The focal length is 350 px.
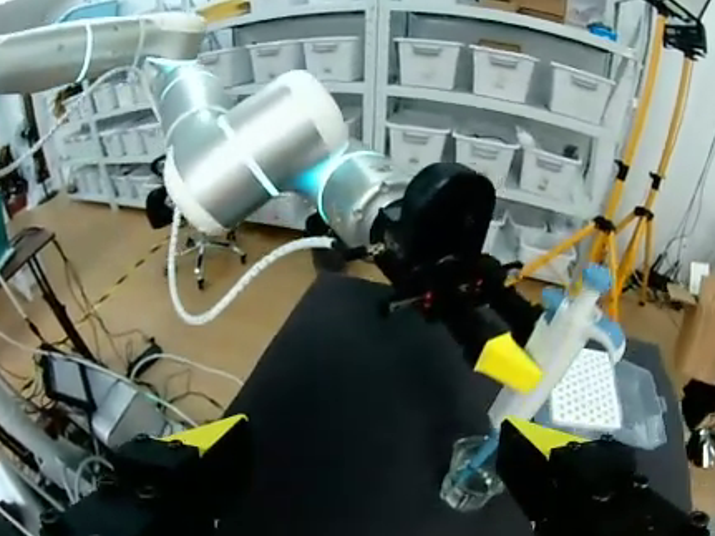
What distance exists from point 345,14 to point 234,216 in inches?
77.15

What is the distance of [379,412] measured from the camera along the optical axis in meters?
0.423

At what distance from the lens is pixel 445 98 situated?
1.406 meters

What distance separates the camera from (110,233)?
2.418 m

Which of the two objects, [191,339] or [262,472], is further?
[191,339]

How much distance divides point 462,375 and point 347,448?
0.633 ft

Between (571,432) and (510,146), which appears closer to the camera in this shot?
(571,432)

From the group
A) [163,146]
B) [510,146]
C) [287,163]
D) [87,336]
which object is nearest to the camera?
[287,163]

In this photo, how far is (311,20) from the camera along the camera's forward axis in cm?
173.1

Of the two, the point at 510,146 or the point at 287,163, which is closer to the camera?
the point at 287,163

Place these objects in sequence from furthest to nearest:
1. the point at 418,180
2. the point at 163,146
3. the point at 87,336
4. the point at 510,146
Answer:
the point at 163,146 > the point at 87,336 > the point at 510,146 > the point at 418,180

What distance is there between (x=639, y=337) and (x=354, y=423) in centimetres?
189.6

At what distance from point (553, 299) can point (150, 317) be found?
6.308 feet

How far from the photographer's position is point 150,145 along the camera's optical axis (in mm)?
2146

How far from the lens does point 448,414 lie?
415 mm

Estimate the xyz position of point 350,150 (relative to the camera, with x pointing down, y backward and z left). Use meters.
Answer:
(-0.127, -0.364, 0.008)

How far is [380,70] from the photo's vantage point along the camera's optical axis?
1420 mm

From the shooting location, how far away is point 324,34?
1764 mm

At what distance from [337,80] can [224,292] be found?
122.7 cm

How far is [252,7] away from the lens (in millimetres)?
1403

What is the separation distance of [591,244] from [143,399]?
2025 millimetres

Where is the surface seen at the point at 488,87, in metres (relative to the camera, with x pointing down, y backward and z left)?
(-0.805, -1.313, -0.556)

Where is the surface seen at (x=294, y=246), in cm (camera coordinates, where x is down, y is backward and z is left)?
(-2.0, -31.9, 5.8)
